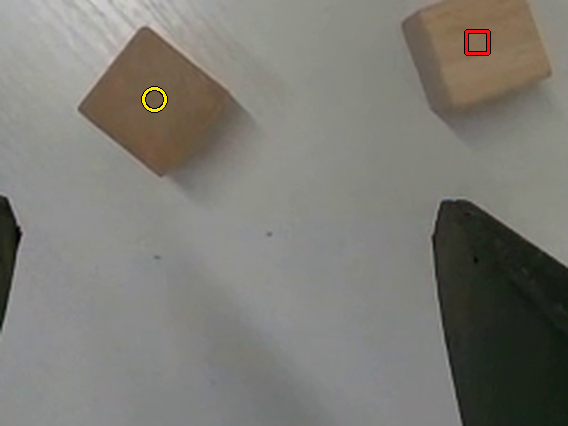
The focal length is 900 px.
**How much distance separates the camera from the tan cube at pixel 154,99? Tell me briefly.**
About 24.5 cm from the camera.

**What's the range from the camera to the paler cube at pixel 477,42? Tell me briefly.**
That's 24.5 cm.

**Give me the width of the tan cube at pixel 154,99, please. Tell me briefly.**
Something like 2.9 cm.

